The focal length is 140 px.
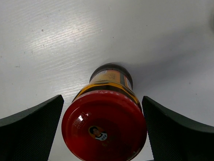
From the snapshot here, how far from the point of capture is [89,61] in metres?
0.227

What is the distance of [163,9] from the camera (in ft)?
0.651

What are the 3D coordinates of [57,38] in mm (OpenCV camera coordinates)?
(-76, -65, 221)

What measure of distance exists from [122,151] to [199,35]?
196 millimetres

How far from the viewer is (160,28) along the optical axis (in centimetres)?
20.5

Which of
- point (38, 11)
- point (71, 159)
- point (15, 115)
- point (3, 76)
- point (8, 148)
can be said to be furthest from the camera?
point (71, 159)

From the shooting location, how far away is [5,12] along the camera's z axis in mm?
217

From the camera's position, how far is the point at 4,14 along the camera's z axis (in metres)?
0.218

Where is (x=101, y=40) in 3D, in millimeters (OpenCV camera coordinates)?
(-8, -61, 217)

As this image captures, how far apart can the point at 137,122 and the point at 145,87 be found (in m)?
0.139

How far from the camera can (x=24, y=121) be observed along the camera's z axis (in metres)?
0.083

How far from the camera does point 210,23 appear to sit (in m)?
0.198

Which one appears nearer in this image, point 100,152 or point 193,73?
point 100,152

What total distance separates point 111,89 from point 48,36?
6.49 inches

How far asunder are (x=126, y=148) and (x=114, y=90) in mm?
43

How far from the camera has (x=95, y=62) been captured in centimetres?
22.7
